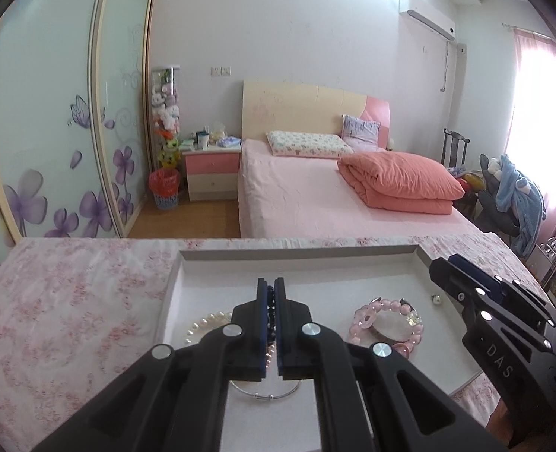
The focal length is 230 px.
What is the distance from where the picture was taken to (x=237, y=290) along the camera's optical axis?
0.799 ft

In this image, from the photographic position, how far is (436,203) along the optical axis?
1.10 metres

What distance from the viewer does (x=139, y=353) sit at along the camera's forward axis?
162 millimetres

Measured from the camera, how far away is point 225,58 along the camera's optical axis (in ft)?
5.12

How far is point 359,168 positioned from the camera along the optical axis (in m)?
1.26

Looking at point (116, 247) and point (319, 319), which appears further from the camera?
point (116, 247)

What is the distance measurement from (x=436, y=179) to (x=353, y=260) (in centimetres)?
116.1

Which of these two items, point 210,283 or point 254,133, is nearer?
point 210,283

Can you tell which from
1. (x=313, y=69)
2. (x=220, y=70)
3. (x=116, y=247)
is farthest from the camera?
(x=313, y=69)

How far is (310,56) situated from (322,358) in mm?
2276

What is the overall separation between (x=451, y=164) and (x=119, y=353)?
290.7 centimetres

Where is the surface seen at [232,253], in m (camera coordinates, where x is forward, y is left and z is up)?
(0.255, 0.052, -0.031)

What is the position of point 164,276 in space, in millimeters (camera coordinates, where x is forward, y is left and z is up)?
(249, 138, -61)

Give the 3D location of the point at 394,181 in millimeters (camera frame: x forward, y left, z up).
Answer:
(1023, -582, 223)

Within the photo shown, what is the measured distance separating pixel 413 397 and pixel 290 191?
1.16 m

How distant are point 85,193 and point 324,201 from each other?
1.31 metres

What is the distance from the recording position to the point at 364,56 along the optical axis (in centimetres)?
169.9

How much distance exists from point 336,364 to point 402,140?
2.84 meters

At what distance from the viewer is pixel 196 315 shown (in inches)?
8.24

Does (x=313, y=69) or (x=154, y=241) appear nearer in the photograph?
(x=154, y=241)

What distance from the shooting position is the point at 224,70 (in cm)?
162.9

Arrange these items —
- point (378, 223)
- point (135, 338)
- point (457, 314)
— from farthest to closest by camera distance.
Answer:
point (378, 223), point (457, 314), point (135, 338)

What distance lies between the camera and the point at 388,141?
7.029 feet
